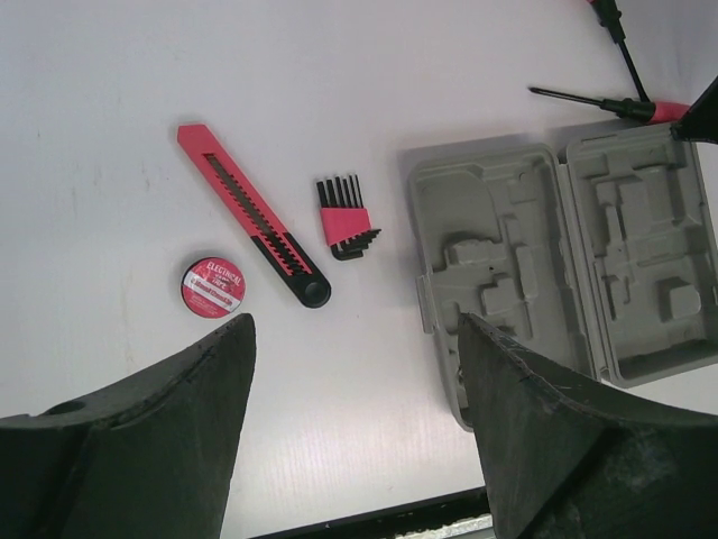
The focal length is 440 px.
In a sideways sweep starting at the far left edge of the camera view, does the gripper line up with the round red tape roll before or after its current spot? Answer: before
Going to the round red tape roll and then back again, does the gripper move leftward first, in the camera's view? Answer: yes
